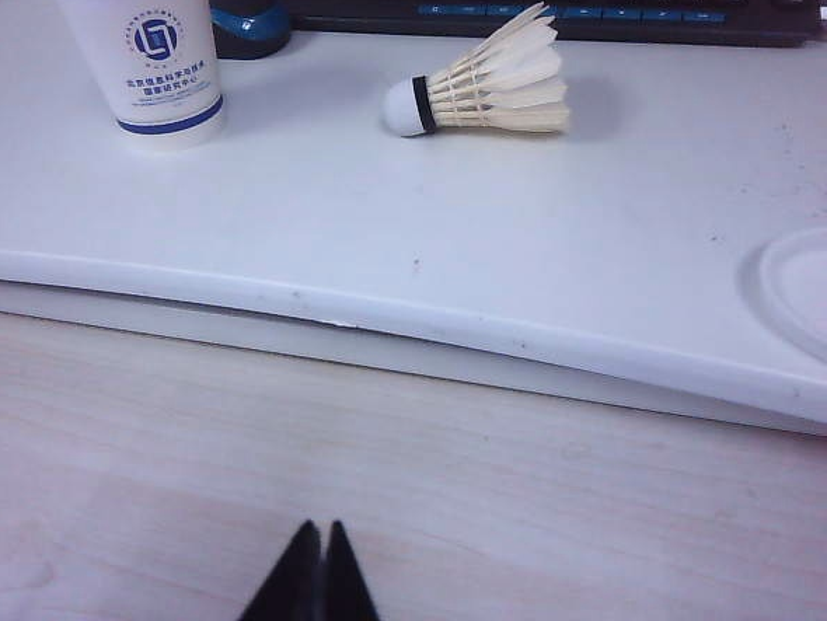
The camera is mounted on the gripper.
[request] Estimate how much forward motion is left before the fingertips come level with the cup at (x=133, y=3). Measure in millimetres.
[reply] Counting only the direction the gripper points, the cup at (x=133, y=3) is ahead of the jaw tips by 231 millimetres.
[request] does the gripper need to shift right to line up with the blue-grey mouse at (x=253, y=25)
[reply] no
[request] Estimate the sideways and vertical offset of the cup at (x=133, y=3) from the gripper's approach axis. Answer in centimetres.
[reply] Aligning the claw with the cup at (x=133, y=3) in the end effector's frame takes 10.4 centimetres to the left and 4.0 centimetres up.
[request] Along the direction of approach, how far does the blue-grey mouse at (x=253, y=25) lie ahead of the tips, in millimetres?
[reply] Depth-wise, along the approach, the blue-grey mouse at (x=253, y=25) lies in front of the fingers by 362 millimetres.
